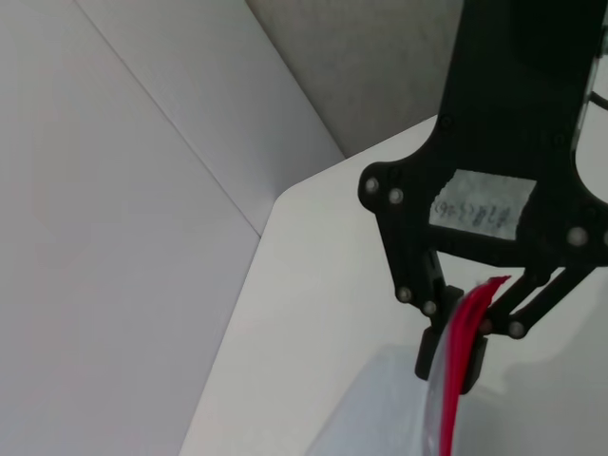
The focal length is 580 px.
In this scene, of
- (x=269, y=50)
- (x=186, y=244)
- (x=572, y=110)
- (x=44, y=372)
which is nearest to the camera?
(x=572, y=110)

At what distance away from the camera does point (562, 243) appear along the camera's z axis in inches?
4.64

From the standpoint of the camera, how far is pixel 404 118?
2.999 feet

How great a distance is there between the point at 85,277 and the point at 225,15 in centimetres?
45.8

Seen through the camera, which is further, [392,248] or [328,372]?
[328,372]

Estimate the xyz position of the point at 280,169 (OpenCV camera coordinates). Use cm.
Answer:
(-2.2, -8.1, 76.5)

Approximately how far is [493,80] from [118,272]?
1.295 ft

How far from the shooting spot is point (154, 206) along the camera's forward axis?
1.731 ft

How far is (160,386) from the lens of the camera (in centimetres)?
46.4

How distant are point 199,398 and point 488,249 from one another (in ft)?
1.379

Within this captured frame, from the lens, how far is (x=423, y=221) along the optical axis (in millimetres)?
129

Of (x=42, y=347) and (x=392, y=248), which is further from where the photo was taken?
(x=42, y=347)

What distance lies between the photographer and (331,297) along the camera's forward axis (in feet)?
1.599

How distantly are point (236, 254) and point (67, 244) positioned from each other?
21.5 centimetres

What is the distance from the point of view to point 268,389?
0.452 meters

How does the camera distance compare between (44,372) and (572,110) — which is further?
(44,372)

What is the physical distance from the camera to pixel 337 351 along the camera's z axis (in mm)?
427

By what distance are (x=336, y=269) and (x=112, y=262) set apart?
7.47 inches

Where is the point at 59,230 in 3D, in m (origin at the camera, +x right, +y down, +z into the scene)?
(-0.175, 0.000, 0.429)

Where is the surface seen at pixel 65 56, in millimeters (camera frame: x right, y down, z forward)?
(-195, -146, 490)

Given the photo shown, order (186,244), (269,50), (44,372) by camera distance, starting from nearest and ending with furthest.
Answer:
(44,372) → (186,244) → (269,50)

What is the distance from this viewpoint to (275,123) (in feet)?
2.596

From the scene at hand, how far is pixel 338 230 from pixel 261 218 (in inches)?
5.68
